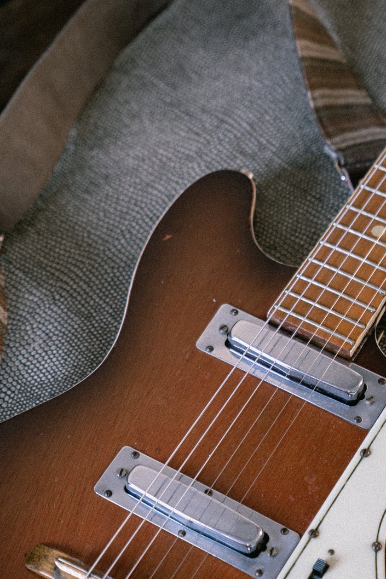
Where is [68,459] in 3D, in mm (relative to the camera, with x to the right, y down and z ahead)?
(-89, 122, 768)

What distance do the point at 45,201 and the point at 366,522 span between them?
18.1 inches

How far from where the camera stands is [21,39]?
137 cm

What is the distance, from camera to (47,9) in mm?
1380

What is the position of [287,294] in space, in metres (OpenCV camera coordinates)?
(0.07, 0.00, 0.85)

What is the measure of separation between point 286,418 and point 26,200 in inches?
14.3

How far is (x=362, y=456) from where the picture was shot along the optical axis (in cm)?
77

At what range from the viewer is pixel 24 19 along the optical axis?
4.44 ft

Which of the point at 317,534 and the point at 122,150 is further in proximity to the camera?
the point at 122,150

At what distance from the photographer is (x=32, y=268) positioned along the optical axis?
97 centimetres

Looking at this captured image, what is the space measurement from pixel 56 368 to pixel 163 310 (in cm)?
11

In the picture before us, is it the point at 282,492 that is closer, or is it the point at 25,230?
the point at 282,492

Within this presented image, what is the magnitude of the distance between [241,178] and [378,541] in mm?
352

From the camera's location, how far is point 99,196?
40.4 inches

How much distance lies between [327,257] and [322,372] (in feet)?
0.39

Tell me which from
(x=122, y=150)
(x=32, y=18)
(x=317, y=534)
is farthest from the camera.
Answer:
(x=32, y=18)

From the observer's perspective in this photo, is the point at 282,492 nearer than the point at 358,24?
Yes

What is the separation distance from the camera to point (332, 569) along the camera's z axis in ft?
2.34

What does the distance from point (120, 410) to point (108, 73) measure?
456 mm

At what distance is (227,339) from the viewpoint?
0.83 metres

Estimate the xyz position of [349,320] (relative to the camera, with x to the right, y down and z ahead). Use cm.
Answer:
(12, 2, 83)

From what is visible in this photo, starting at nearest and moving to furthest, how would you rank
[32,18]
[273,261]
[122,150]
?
[273,261]
[122,150]
[32,18]

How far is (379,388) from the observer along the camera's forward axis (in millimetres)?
800
